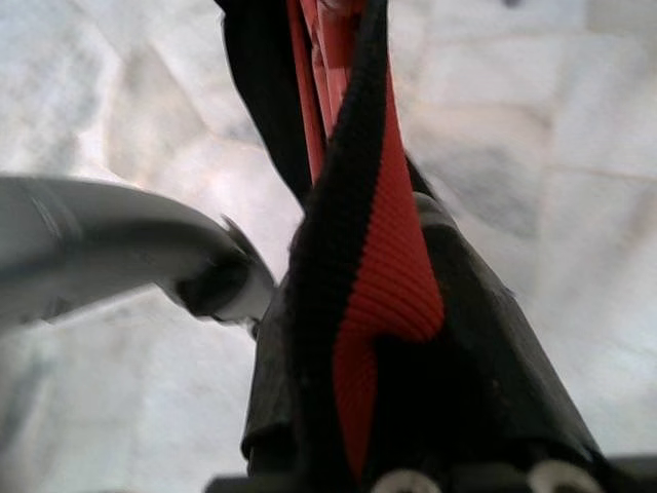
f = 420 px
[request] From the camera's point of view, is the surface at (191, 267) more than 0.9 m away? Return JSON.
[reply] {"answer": false}
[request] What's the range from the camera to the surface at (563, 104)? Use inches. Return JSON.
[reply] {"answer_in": 31}
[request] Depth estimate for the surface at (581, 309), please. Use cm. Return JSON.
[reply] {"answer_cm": 68}
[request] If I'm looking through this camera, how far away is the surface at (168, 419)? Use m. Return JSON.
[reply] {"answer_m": 0.82}
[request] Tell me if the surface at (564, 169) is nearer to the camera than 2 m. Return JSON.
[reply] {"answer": true}
